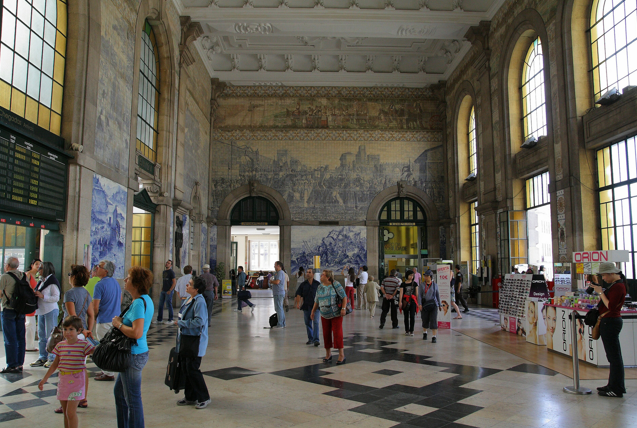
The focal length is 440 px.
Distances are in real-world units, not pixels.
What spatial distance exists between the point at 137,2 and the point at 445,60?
15.3 meters

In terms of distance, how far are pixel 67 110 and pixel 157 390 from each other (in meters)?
6.86

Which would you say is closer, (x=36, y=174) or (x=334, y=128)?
(x=36, y=174)

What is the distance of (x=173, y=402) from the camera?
4868 millimetres

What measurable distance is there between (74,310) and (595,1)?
48.0ft

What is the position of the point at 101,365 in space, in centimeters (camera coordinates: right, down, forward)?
(-166, 115, 339)

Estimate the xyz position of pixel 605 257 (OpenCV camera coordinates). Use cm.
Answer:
(512, 77, 792)

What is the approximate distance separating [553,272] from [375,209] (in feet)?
35.2

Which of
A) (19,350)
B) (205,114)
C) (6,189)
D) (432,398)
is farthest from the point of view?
(205,114)

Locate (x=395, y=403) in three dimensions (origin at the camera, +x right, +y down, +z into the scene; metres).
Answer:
(0.85, 2.09, 4.89)

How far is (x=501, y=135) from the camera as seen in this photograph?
17.2 m

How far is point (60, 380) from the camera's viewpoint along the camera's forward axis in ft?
12.1

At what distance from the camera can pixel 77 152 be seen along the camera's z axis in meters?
9.25

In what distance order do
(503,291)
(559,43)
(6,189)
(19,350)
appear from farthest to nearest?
(559,43), (503,291), (6,189), (19,350)

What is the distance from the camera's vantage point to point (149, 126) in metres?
14.9

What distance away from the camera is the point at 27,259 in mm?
8941

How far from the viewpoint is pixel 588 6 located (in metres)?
12.5

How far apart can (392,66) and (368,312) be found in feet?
45.2

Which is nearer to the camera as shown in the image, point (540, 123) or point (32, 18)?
point (32, 18)

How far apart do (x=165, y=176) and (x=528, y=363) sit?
12.8 meters

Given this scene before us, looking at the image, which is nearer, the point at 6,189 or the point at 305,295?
the point at 6,189

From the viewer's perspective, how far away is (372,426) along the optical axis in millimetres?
4141

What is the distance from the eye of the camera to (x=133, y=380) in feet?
11.5
